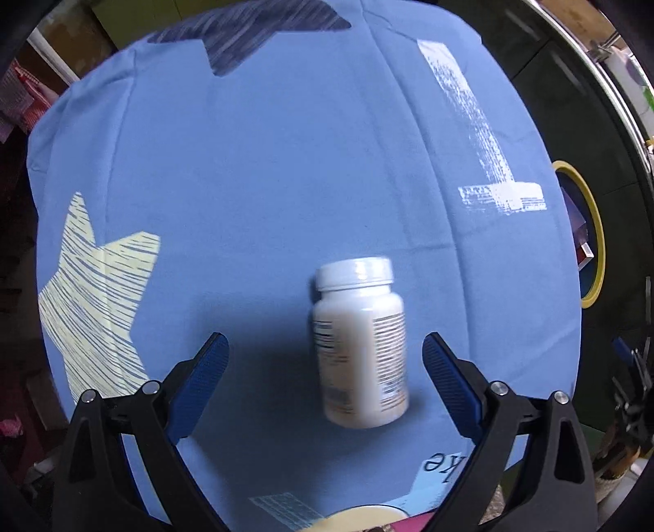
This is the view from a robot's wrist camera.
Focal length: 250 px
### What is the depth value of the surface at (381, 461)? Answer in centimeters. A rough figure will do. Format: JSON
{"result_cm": 14}

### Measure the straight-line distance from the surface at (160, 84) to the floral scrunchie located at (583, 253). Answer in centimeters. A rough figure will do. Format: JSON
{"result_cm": null}

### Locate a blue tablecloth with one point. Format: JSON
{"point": [286, 164]}

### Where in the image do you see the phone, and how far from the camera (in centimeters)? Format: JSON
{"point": null, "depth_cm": null}

